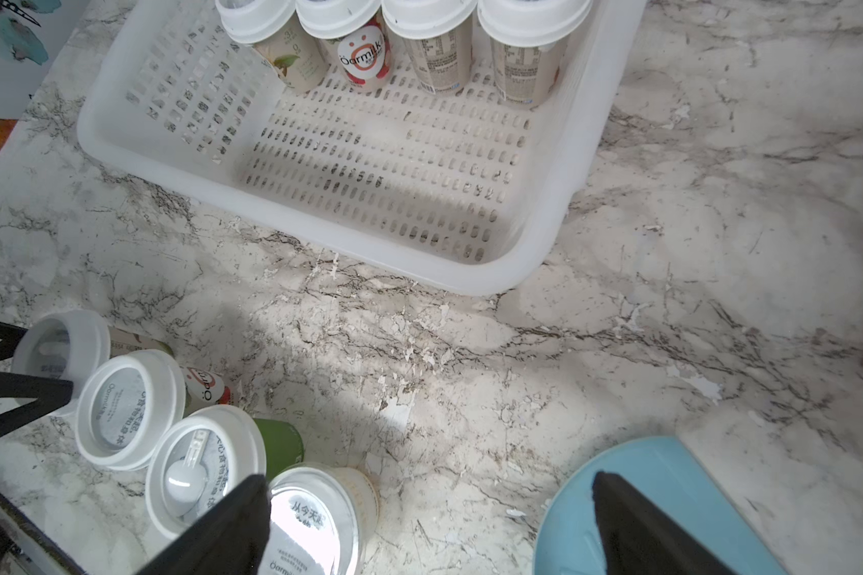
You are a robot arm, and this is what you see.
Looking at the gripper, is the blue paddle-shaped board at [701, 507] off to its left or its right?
right
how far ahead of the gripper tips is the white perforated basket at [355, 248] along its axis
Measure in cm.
10.5
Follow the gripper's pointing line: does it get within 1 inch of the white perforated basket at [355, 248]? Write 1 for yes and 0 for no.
0
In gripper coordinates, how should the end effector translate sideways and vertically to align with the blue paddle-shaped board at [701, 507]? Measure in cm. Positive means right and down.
(16.1, 10.1)
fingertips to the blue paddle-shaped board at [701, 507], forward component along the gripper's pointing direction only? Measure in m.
0.068
